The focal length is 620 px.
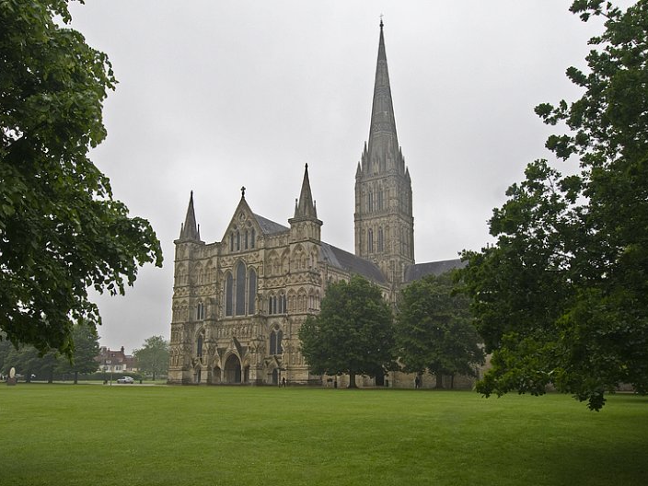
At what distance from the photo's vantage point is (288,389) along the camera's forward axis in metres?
57.4

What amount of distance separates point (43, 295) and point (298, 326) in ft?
211

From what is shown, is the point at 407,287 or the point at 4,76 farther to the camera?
the point at 407,287

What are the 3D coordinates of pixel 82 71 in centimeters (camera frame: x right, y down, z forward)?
(-435, -309, 1101)

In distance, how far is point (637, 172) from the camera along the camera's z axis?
12.6m

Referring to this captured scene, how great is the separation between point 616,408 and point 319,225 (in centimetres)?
5065

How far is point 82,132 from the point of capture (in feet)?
31.7

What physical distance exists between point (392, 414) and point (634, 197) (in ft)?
47.8

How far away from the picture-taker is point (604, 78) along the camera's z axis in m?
16.1

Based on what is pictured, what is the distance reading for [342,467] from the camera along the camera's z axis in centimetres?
1327

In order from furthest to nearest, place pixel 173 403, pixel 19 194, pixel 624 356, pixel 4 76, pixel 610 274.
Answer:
pixel 173 403 > pixel 610 274 > pixel 624 356 > pixel 4 76 > pixel 19 194

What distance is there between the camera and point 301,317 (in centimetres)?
7414

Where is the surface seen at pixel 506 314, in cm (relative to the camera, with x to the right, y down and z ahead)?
(450, 176, 1535)

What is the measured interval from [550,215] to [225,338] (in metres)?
68.0

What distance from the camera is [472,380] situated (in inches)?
2828

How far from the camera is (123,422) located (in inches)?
864

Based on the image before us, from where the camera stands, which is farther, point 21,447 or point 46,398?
point 46,398

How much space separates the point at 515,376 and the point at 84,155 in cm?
966

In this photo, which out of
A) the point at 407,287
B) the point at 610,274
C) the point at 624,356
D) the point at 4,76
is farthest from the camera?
the point at 407,287

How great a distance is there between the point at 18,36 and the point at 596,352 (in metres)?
11.0

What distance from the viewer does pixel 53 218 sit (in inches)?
416

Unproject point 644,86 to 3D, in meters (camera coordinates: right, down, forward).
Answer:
(6.55, -3.21, 12.81)

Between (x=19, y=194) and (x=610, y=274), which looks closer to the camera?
(x=19, y=194)
